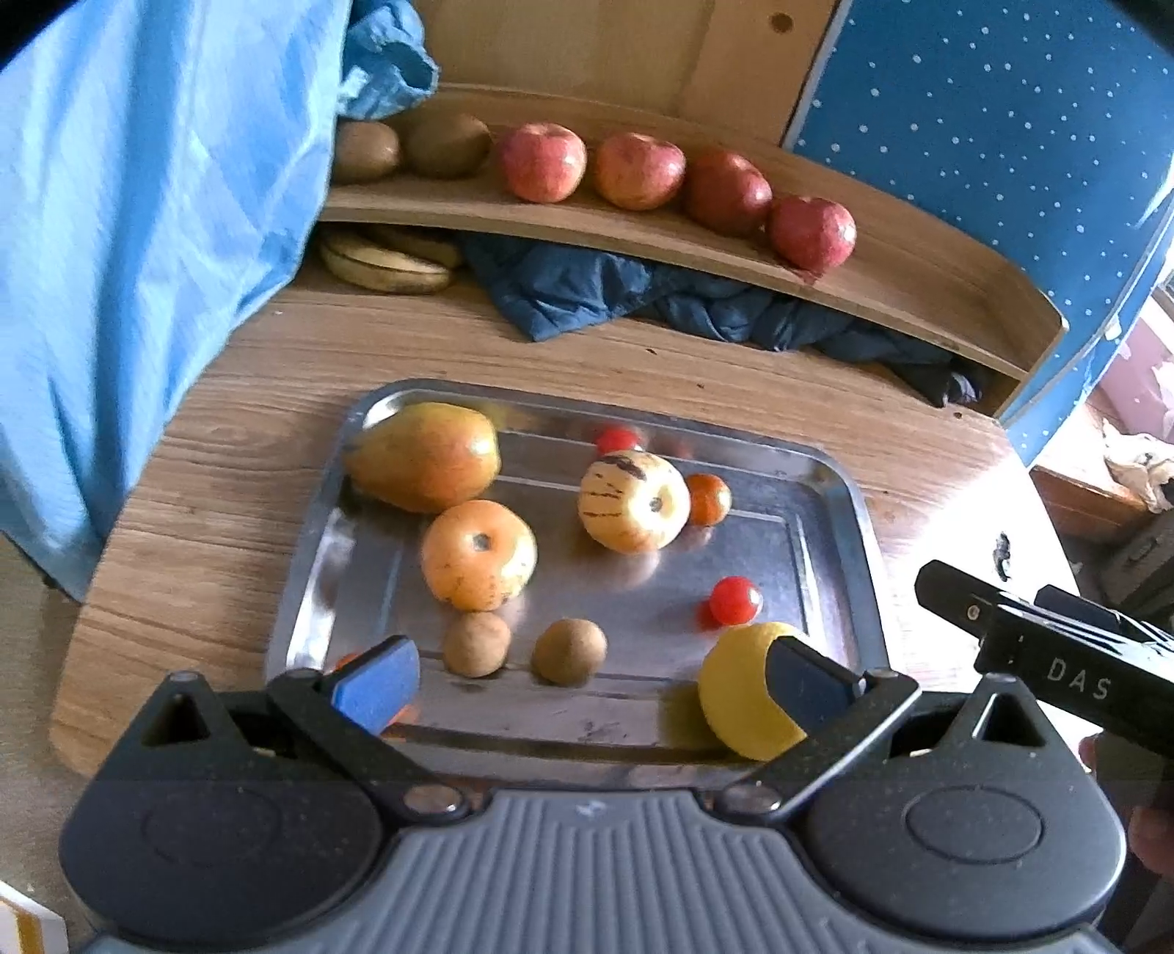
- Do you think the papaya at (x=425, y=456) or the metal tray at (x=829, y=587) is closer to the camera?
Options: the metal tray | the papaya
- the papaya
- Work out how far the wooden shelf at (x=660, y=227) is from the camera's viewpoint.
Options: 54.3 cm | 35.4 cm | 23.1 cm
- 35.4 cm
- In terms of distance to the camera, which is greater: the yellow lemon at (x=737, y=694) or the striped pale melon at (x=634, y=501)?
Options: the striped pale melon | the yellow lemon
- the striped pale melon
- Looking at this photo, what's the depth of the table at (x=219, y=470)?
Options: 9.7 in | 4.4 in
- 9.7 in
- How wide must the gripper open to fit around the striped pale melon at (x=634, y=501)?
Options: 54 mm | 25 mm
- 54 mm
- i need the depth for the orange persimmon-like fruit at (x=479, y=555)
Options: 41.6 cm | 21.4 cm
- 21.4 cm
